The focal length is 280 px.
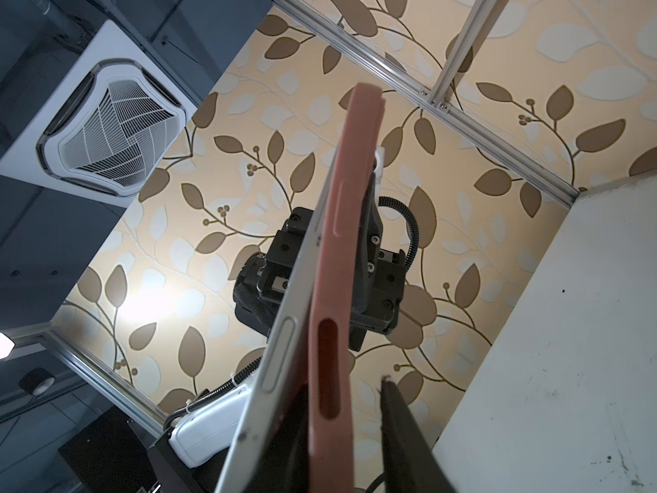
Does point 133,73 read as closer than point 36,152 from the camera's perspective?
No

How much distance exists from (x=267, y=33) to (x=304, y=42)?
10.8 centimetres

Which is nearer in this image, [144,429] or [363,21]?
[363,21]

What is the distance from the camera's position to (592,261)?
478 mm

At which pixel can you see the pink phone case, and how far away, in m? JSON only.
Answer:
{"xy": [335, 277], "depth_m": 0.079}

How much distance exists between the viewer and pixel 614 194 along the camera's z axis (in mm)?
518

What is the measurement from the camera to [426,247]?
0.71 metres

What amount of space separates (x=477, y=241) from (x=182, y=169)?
80.9 cm

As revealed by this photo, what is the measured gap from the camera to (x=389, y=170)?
28.87 inches

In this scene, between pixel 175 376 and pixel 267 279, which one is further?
pixel 175 376

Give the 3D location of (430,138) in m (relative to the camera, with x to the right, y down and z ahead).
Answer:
(0.281, -0.277, 0.732)

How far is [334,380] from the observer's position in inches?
2.82

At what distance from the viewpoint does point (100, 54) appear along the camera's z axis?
62.27 inches

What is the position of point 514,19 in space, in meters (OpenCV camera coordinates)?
(0.314, -0.359, 0.436)

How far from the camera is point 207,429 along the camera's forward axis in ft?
1.25

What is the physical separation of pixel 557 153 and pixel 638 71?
0.24m

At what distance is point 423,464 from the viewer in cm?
6.0

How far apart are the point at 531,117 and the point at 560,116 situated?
2.25 inches
